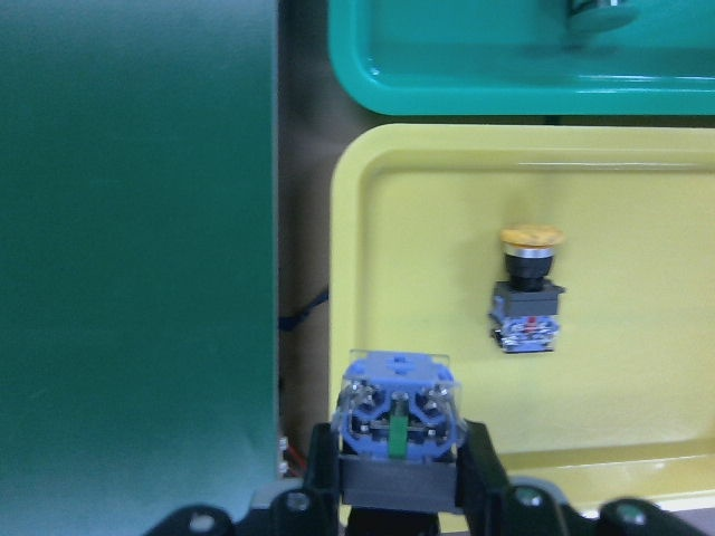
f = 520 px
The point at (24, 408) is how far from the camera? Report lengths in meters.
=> It's about 0.248 m away.
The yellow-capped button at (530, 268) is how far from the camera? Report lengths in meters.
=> It's about 0.309 m away.
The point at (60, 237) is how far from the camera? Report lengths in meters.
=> It's about 0.234 m away.
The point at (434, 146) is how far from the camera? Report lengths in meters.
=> It's about 0.287 m away.
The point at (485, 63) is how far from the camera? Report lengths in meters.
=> It's about 0.307 m away.
